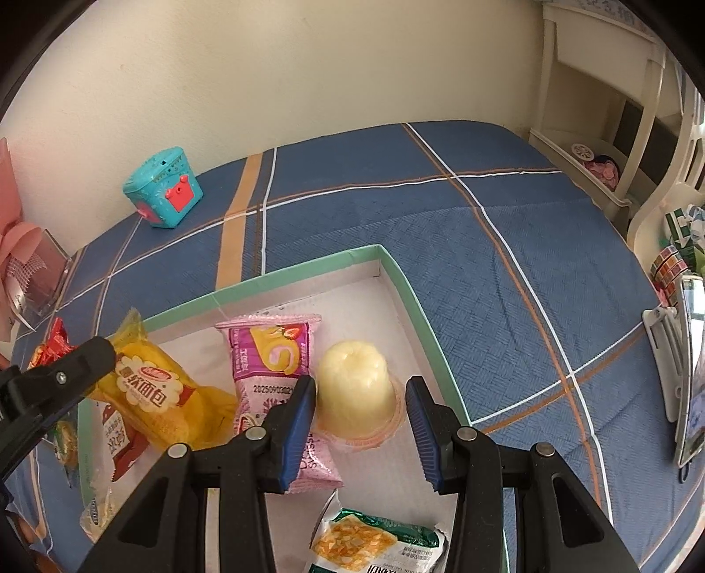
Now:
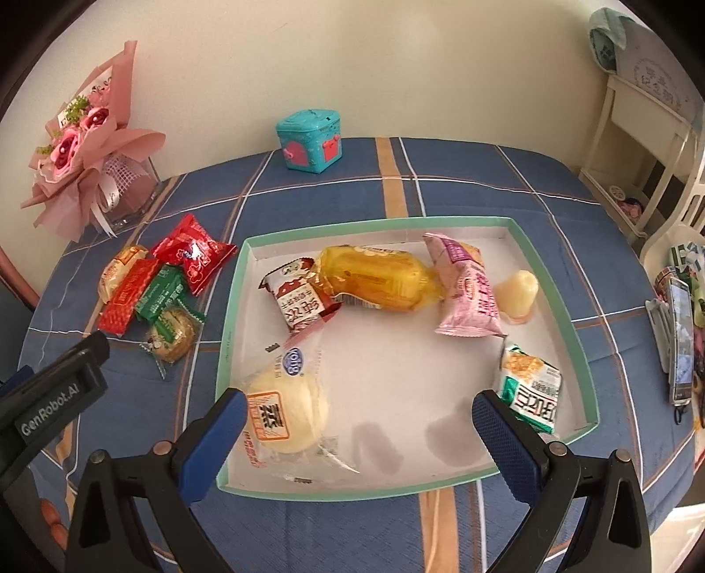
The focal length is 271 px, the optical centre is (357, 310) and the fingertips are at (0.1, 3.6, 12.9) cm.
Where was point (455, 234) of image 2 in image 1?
[294, 294]
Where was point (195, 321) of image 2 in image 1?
[73, 436]
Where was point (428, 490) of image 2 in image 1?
out of view
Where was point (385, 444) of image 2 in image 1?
out of view
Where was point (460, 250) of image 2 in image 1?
[246, 355]
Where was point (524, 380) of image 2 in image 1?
[349, 568]
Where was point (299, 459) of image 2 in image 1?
out of view
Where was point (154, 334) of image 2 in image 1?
[56, 445]
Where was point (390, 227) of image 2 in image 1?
[201, 309]
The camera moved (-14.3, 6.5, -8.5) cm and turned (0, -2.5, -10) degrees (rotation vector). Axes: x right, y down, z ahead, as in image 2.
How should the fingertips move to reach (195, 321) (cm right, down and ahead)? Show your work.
Match in image 1: (73, 436)
Lens distortion: too large to triangulate
Depth ≈ 23.8 cm
Right of the camera ≈ -16.3 cm
Down from the camera ≈ 1.1 cm
From the fingertips = (right, down, depth) − fingertips = (-16.3, 1.1, 23.8) − (0.1, 3.6, 12.9) = (-16.4, -2.5, 10.9) cm
Between the fingers? no
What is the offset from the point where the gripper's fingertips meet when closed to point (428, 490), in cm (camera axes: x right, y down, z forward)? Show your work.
Match in image 1: out of view, so can't triangulate
Depth ≈ 13.5 cm
Right of the camera ≈ 4.3 cm
Down from the camera ≈ 11.0 cm
From the fingertips = (right, down, depth) − fingertips = (4.3, 11.0, 13.5) − (0.1, 3.6, 12.9) = (4.2, 7.4, 0.6) cm
Between the fingers? no
